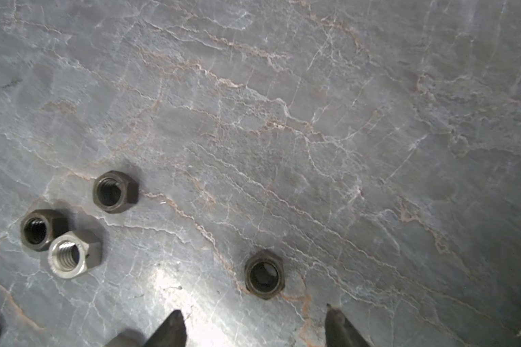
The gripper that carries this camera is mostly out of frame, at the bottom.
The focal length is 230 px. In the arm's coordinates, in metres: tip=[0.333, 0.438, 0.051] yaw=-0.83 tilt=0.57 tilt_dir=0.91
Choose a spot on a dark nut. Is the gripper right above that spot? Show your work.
Dark nut: at (264, 269)
Going straight down, the gripper lands at: (258, 297)
Gap right in the picture ≈ 0.004 m
Gap up in the picture ≈ 0.016 m
Picture right, in the arm's axes = (cos(yaw), sin(yaw)) = (cos(-0.83), sin(-0.83)) = (0.675, -0.738)
Picture up, in the arm's axes = (-sin(yaw), cos(yaw)) = (0.738, 0.675)
Move = gap right × picture right + gap up × picture up = 0.004 × (0.675, -0.738) + 0.016 × (0.738, 0.675) = (0.015, 0.008) m
New position = tip + move = (0.333, 0.438) + (0.015, 0.008) = (0.348, 0.446) m
Distance to move = √(0.015² + 0.008²) = 0.017 m
Lined up (within 0.02 m)? 0.017 < 0.02, so yes
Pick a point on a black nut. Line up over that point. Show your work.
Black nut: at (115, 193)
Going straight down, the gripper lands at: (258, 297)
Gap right in the picture ≈ -0.085 m
Gap up in the picture ≈ 0.055 m
Picture right, in the arm's axes = (cos(yaw), sin(yaw)) = (cos(-0.83), sin(-0.83)) = (0.675, -0.738)
Picture up, in the arm's axes = (-sin(yaw), cos(yaw)) = (0.738, 0.675)
Move = gap right × picture right + gap up × picture up = -0.085 × (0.675, -0.738) + 0.055 × (0.738, 0.675) = (-0.017, 0.100) m
New position = tip + move = (0.333, 0.438) + (-0.017, 0.100) = (0.316, 0.538) m
Distance to move = √((-0.017)² + 0.100²) = 0.101 m
Lined up to begin with (within 0.02 m)? 0.101 ≥ 0.02, so no
